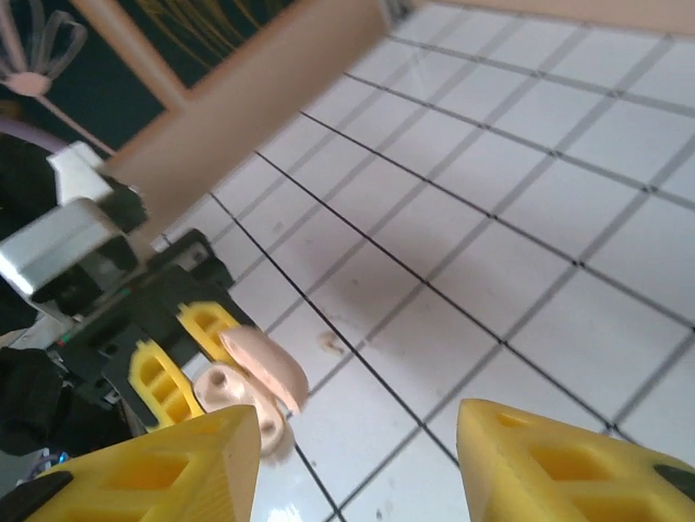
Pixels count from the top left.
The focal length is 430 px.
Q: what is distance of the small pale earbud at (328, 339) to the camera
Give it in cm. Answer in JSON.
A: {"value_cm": 45.0}
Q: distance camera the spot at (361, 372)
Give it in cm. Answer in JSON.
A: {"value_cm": 41.4}
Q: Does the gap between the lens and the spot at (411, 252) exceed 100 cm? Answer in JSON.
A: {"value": false}
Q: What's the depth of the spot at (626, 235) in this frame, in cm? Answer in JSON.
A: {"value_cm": 38.3}
